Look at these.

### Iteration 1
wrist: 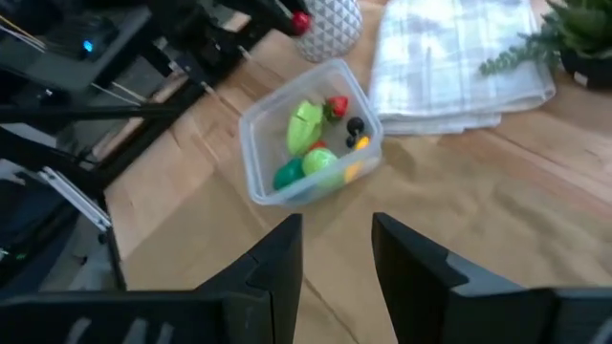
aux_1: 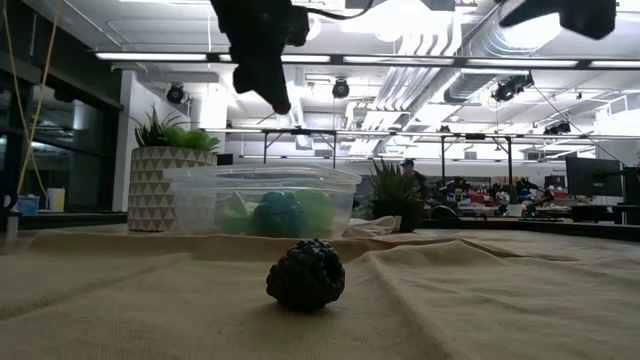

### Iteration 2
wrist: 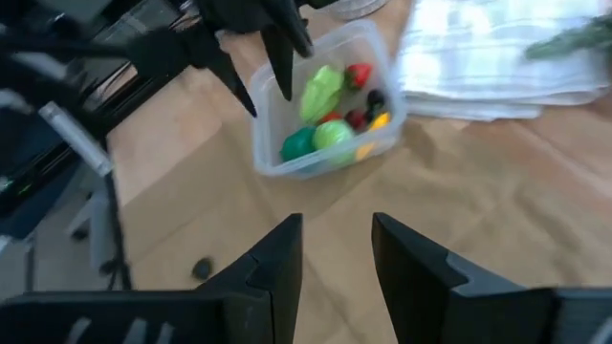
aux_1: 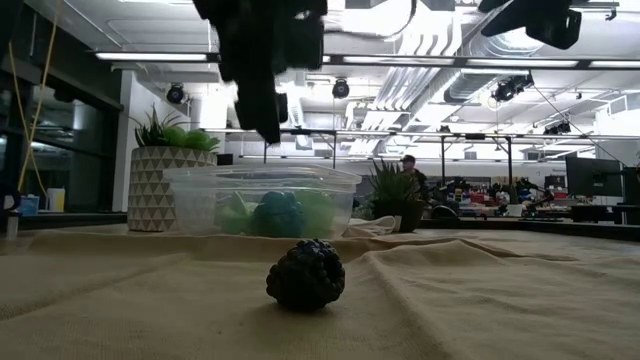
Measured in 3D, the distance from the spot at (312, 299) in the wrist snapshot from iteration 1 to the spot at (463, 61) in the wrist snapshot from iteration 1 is 0.340 m.
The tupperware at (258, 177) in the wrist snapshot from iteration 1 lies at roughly 0.389 m from the camera.
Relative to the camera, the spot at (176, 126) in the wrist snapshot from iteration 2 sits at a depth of 0.547 m.
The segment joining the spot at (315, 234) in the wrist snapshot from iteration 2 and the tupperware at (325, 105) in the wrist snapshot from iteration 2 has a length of 0.159 m.
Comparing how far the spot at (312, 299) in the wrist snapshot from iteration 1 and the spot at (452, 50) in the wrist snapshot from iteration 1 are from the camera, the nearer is the spot at (312, 299) in the wrist snapshot from iteration 1.
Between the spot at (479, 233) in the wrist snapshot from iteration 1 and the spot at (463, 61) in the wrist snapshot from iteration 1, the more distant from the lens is the spot at (463, 61) in the wrist snapshot from iteration 1.
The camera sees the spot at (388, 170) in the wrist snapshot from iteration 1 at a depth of 0.377 m.
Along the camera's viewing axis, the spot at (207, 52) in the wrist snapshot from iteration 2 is 0.250 m out.
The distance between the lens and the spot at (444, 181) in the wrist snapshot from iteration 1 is 0.342 m.
